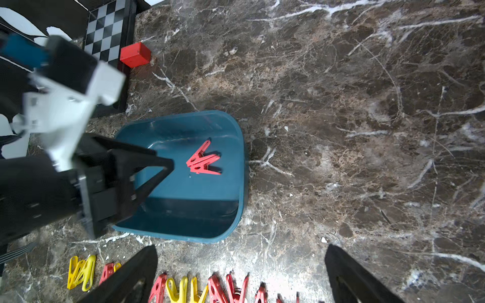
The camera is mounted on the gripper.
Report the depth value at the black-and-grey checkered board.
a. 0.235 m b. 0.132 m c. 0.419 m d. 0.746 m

c

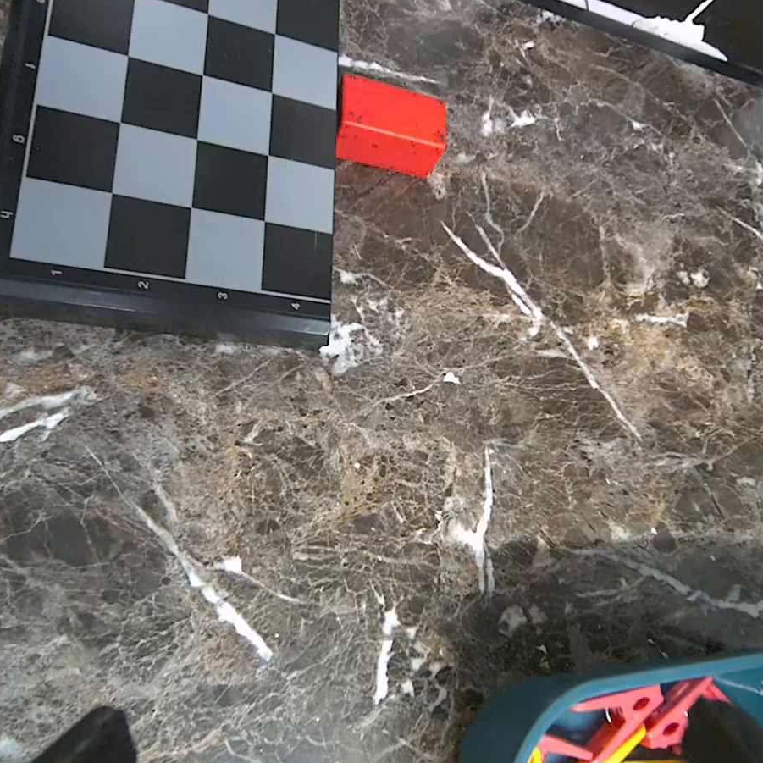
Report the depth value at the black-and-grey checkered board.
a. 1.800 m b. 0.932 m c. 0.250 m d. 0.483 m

c

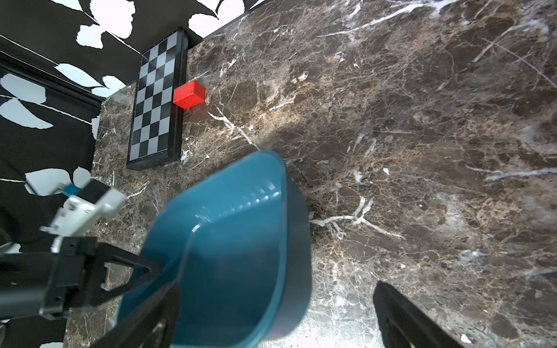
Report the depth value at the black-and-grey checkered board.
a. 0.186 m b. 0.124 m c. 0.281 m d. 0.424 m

d

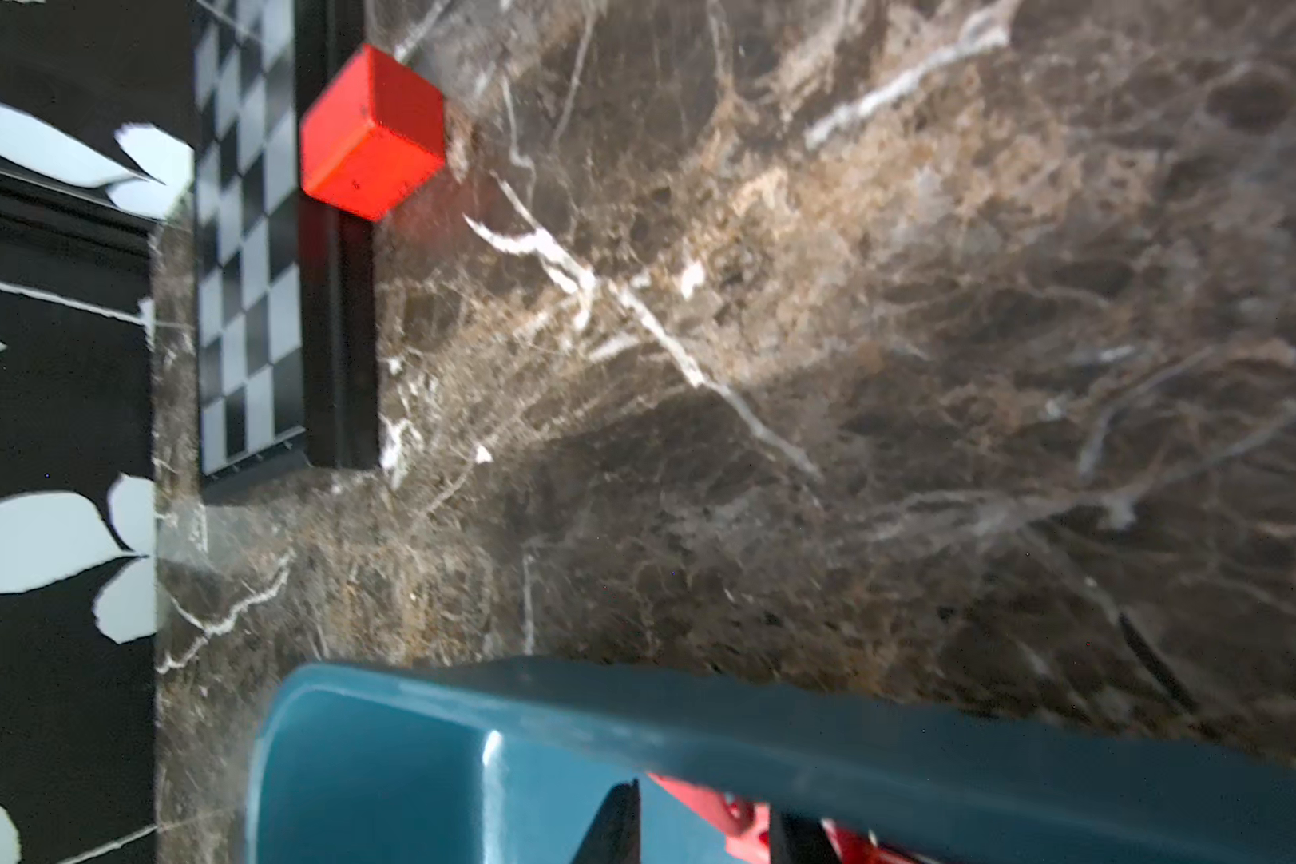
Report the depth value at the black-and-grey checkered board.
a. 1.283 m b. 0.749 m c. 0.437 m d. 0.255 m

d

